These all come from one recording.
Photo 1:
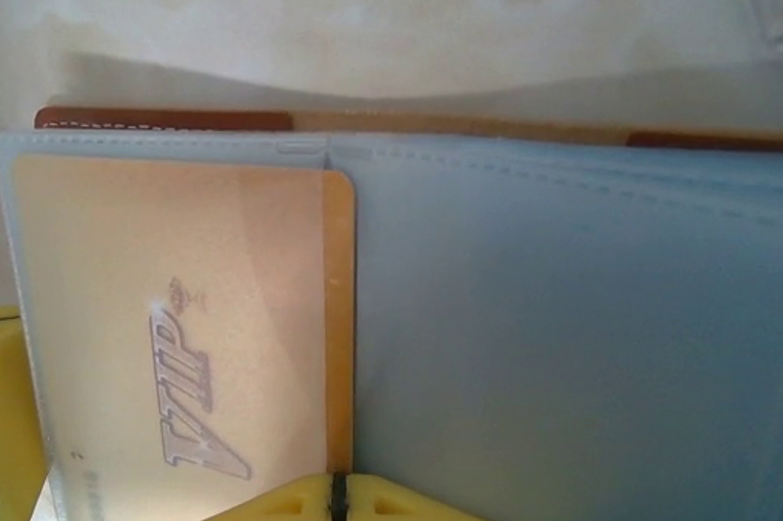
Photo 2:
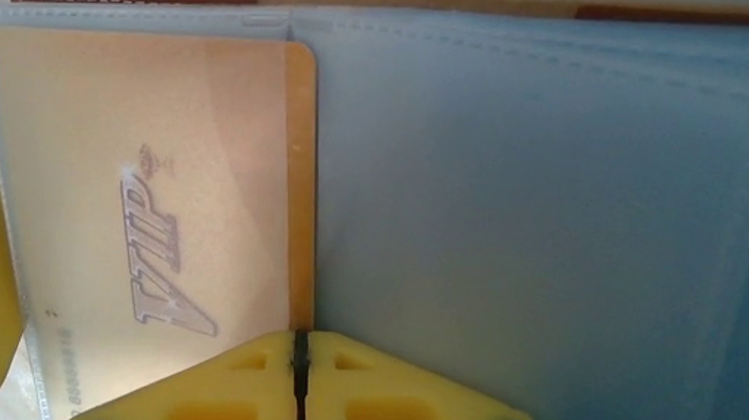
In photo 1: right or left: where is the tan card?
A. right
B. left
B. left
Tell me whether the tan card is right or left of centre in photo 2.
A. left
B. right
A. left
